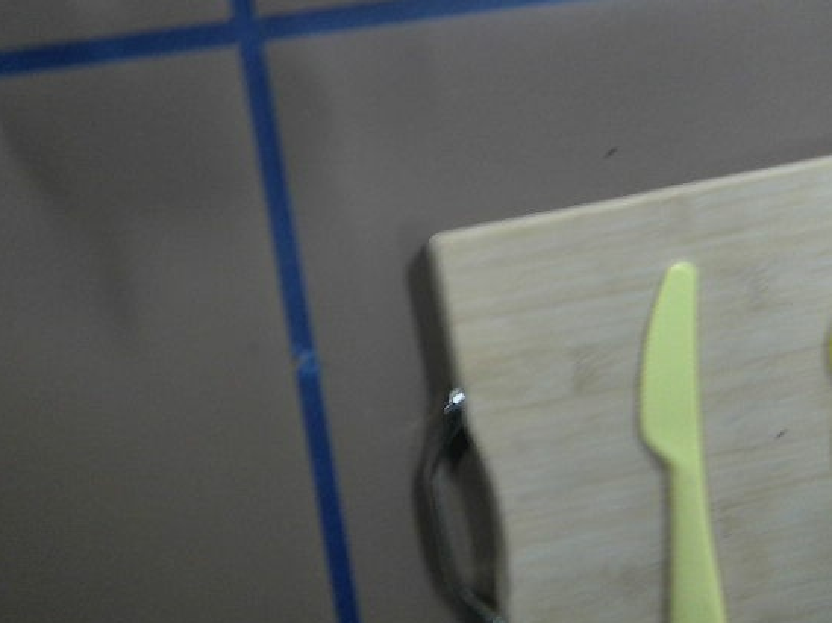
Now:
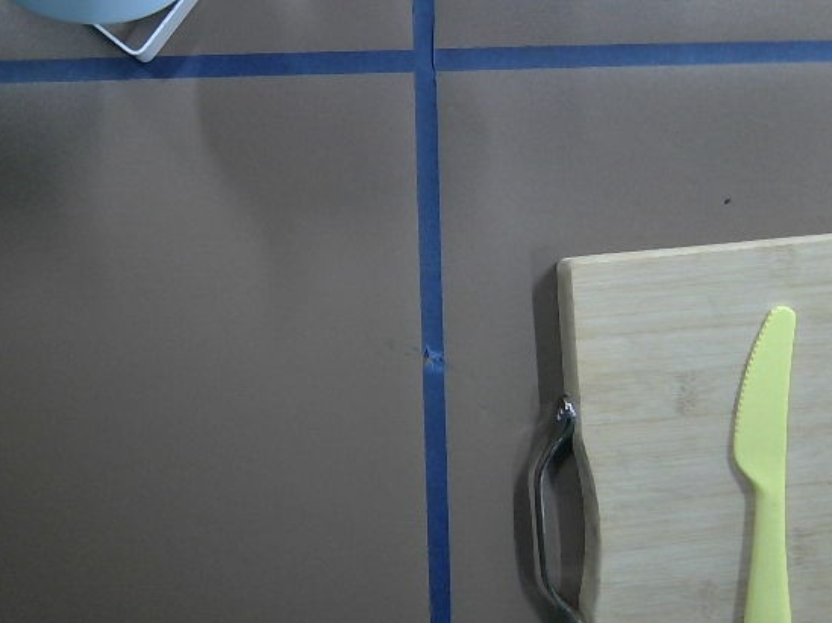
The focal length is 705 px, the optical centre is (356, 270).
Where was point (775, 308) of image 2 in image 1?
[671, 267]
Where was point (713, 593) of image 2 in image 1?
[634, 578]
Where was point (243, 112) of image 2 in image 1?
[47, 114]
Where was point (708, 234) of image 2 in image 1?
[592, 189]
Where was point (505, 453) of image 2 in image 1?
[396, 457]
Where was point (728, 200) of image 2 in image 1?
[611, 152]
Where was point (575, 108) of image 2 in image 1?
[427, 65]
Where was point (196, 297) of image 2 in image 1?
[25, 331]
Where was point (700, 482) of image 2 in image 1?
[608, 463]
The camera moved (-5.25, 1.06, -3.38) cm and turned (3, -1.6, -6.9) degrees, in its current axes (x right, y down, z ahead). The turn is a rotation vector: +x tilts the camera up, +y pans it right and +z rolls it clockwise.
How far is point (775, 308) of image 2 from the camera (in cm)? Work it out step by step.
Match in image 1: (671, 267)
Lens distortion: small
Without the rotation = (671, 267) rotated by (-3, 1.6, 6.9) degrees = (692, 344)
Parallax in x = 692 − 775 = -83 px
Pixels from centre = 692 − 356 = 336 px
Depth = (focal length × move right − pixels from centre × move ahead) ÷ parallax = (705 × (-5.25) − 336 × (-3.38)) ÷ (-83) = (-3701.25 − (-1135.68)) ÷ (-83) = -2565.57 ÷ (-83) = 30.9 cm
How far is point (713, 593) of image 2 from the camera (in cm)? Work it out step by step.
Match in image 1: (634, 578)
Lens distortion: small
Without the rotation = (634, 578) rotated by (-3, 1.6, 6.9) degrees = (622, 661)
Parallax in x = 622 − 713 = -91 px
Pixels from centre = 622 − 356 = 266 px
Depth = (focal length × move right − pixels from centre × move ahead) ÷ parallax = (705 × (-5.25) − 266 × (-3.38)) ÷ (-91) = (-3701.25 − (-899.08)) ÷ (-91) = -2802.17 ÷ (-91) = 30.8 cm
